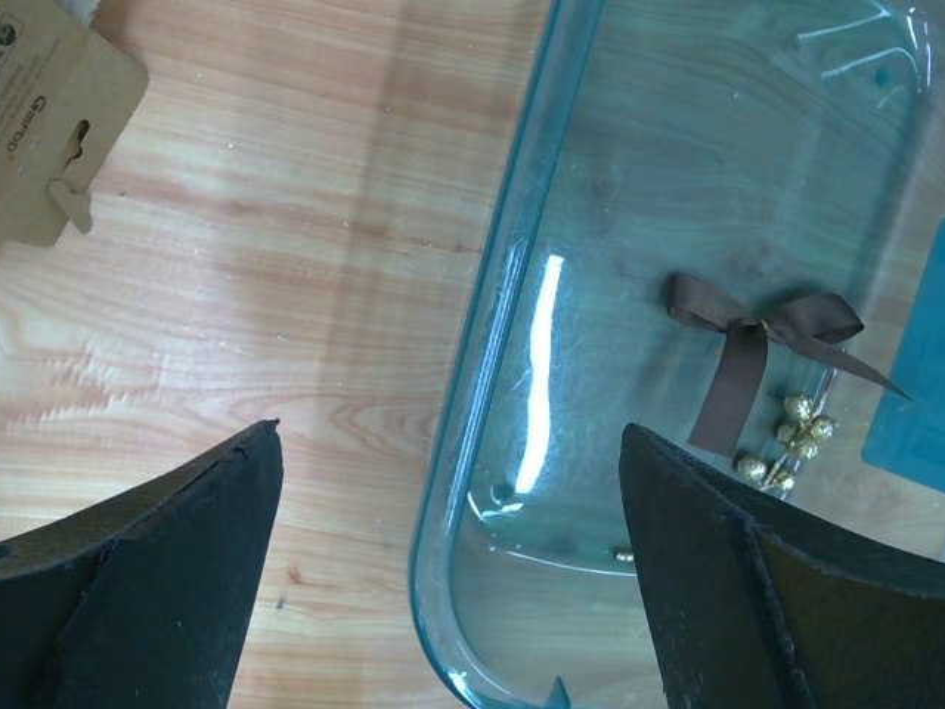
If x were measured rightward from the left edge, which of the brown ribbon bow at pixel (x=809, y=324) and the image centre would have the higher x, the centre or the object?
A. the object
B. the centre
A
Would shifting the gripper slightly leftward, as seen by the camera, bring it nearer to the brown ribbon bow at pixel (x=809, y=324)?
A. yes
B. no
B
